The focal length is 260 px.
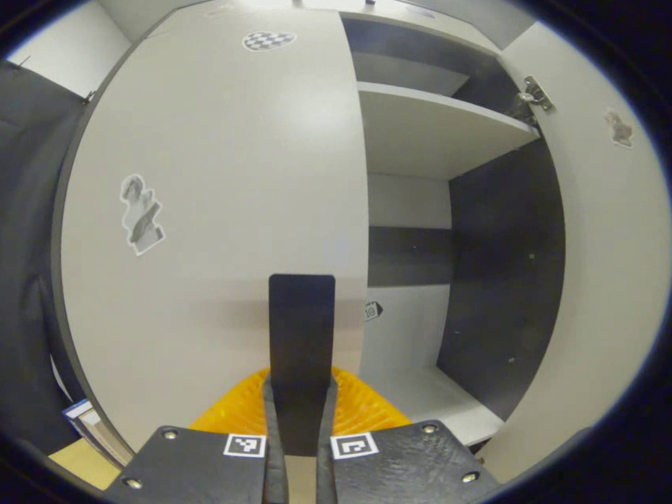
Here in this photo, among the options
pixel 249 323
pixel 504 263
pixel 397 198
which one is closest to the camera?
pixel 249 323

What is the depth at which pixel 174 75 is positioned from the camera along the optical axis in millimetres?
133

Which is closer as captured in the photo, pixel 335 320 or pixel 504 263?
pixel 335 320

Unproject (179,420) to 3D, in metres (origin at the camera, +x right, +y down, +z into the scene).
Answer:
(-0.121, 0.162, 0.134)

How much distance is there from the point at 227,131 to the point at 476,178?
39.6cm

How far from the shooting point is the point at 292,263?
146 mm

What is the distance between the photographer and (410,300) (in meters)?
0.469

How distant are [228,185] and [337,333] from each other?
125mm

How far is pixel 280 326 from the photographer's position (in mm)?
107

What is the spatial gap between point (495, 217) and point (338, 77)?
12.56 inches

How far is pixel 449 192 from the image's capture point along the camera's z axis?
1.536 ft

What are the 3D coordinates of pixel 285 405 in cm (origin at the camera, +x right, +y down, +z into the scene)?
(-2.2, 8.9, 10.5)

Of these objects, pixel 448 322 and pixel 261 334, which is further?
pixel 448 322

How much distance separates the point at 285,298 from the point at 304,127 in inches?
4.87

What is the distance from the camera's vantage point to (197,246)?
0.455 ft

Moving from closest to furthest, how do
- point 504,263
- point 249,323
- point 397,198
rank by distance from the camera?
point 249,323 < point 504,263 < point 397,198

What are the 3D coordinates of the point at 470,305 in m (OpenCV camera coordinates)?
(0.247, 0.108, 0.405)

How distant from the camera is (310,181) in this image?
14.8 cm

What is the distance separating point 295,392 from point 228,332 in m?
0.063

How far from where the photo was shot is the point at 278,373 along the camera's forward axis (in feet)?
0.348

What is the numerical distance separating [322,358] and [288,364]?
1.6cm

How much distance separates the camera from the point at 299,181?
0.147 meters

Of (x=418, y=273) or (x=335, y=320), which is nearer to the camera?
(x=335, y=320)
